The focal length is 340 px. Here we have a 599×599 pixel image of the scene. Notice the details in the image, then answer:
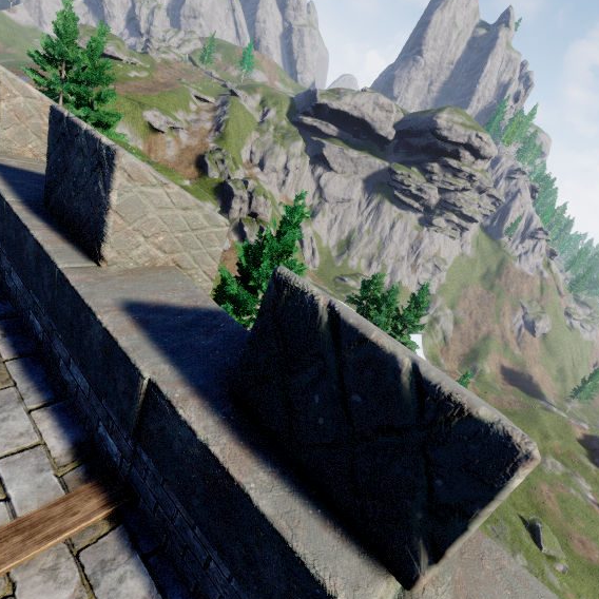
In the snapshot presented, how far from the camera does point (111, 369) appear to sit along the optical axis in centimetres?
230

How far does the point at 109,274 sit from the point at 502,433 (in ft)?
9.47

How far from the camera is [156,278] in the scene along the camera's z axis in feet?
9.93

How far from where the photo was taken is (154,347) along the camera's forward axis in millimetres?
2276

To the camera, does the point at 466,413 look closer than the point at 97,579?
Yes

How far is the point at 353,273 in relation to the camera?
254 ft

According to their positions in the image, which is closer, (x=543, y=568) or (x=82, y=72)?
(x=82, y=72)

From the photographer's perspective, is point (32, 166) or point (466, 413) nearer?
point (466, 413)

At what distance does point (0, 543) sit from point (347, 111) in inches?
3424

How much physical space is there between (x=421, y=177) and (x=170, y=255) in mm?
84850

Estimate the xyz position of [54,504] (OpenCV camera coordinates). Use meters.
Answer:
(-1.54, 1.29, 2.22)

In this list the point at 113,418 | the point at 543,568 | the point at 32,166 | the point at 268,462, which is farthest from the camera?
the point at 543,568

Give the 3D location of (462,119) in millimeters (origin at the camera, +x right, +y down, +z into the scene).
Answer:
(36372, -40130, 72793)

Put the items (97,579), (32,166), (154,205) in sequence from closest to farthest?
(97,579) → (154,205) → (32,166)

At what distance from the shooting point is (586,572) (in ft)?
121

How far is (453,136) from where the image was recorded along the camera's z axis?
71814 mm

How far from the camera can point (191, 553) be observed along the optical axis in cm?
204

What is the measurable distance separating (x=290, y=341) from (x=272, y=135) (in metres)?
80.1

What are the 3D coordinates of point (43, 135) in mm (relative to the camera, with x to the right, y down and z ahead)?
(-3360, -2169, 4496)

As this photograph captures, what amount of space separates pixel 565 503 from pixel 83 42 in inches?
4372

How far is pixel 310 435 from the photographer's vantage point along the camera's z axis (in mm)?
1742

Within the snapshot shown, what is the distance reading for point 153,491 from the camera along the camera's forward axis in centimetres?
222

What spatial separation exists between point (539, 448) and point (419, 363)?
72.2m
